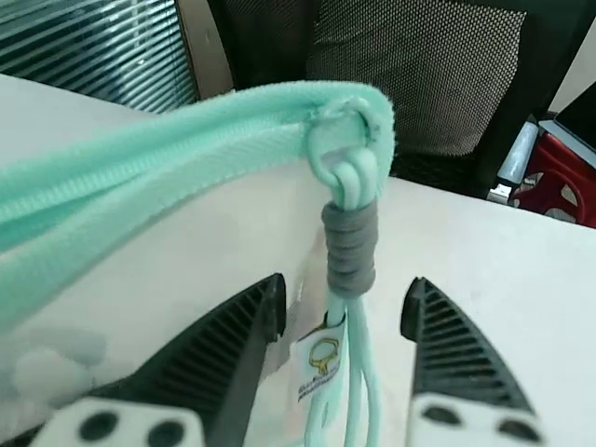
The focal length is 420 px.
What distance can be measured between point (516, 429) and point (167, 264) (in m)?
0.31

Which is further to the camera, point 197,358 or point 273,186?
point 273,186

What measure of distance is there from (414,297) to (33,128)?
505 millimetres

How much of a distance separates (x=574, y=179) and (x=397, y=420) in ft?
3.50

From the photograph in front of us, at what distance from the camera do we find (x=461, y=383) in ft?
0.32

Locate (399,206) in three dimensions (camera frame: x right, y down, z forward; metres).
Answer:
(0.093, -0.018, 0.428)

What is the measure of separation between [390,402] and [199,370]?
8.85 inches

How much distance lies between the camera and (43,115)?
49.6 centimetres

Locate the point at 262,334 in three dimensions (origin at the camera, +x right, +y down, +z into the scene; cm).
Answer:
(-1.3, 3.0, 11.3)

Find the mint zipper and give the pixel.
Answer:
[140,182]

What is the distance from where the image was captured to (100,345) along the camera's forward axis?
0.971 ft

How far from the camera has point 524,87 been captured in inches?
19.88

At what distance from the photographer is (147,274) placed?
0.34m

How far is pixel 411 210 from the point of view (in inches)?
16.66

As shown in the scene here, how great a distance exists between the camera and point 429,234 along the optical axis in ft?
1.32

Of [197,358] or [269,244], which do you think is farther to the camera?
[269,244]

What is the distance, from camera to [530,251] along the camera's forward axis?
0.39 m

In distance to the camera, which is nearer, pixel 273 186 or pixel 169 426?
pixel 169 426
